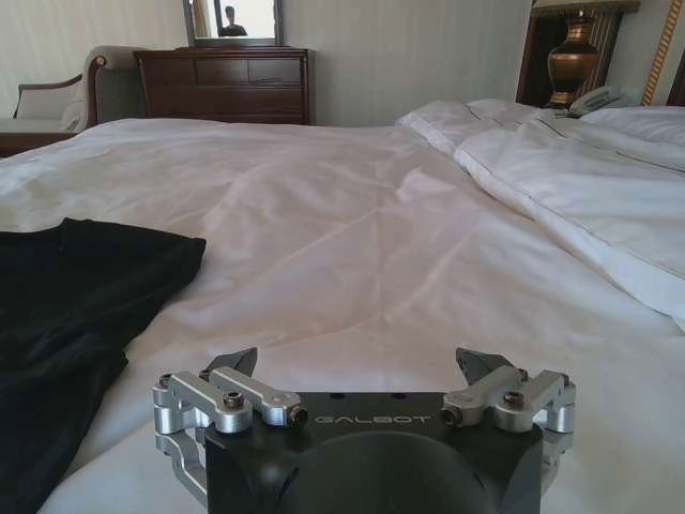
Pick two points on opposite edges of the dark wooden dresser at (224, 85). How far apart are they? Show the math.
Actual size ~ 113.0 cm
Endpoints: (143, 85), (309, 85)
Size in pixels = 309 - 143 = 166 px
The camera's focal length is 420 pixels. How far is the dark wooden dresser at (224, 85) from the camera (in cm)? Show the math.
Distance from the camera = focal length * actual size / size in pixels = 420 * 113.0 / 166 = 285.9 cm
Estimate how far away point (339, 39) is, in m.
3.08
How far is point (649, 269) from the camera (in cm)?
37.9
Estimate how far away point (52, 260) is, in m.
0.48
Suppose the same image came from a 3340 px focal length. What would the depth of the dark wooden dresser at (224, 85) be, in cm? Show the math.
Distance from the camera = focal length * actual size / size in pixels = 3340 * 113.0 / 166 = 2273.6 cm
